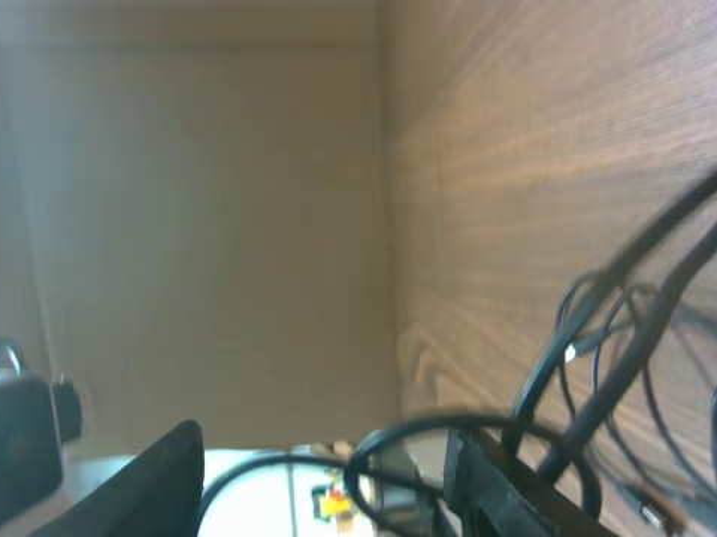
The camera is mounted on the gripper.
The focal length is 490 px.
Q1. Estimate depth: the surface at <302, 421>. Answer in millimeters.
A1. 828 mm

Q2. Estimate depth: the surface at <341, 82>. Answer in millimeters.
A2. 768 mm

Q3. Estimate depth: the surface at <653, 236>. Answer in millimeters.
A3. 237 mm

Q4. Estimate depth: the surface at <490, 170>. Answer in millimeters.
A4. 429 mm

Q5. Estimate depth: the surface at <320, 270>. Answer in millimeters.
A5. 796 mm

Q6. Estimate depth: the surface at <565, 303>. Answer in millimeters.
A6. 334 mm

